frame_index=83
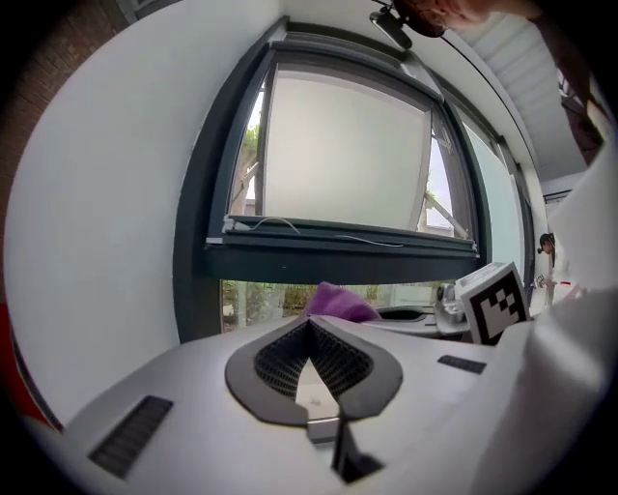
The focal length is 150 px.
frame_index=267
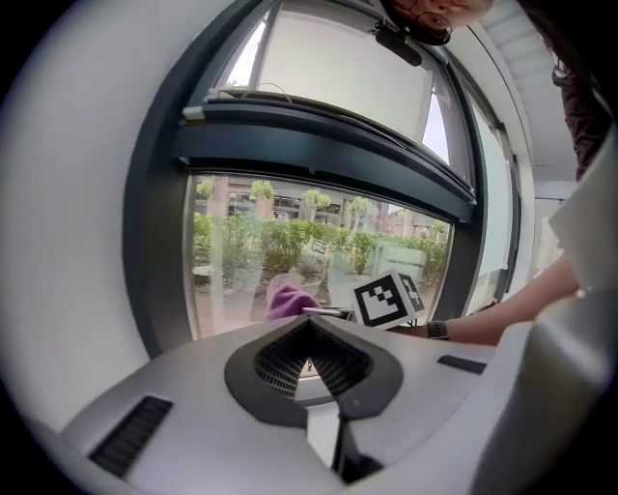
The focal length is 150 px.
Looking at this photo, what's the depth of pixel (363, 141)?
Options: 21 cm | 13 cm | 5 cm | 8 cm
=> 21 cm
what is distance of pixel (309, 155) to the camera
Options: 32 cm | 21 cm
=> 21 cm
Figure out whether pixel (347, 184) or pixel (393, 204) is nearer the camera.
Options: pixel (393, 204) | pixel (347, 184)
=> pixel (347, 184)
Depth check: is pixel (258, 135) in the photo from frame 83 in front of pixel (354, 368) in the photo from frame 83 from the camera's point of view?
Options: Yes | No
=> No
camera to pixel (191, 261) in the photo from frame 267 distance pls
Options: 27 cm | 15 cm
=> 27 cm
